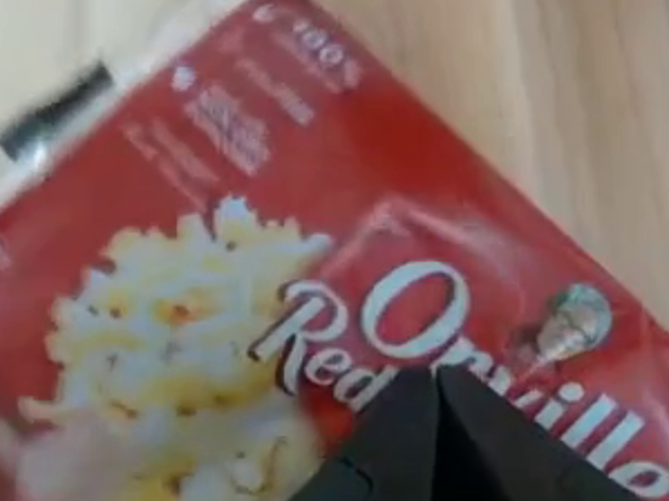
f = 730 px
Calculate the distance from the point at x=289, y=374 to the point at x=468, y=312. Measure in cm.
Approximately 3.4 centimetres.
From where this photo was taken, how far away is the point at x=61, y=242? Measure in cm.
Approximately 13.8 centimetres.
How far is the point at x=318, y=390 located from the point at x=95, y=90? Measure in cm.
Approximately 7.6 centimetres.
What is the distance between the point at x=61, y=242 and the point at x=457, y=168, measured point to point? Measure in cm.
Approximately 7.5 centimetres.
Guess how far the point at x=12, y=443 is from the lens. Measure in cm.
Approximately 12.8 centimetres.
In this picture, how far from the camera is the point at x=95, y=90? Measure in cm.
Approximately 15.0 centimetres.
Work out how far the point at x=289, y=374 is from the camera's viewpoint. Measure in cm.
Approximately 12.9 centimetres.
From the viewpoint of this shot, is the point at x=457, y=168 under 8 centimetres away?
No.
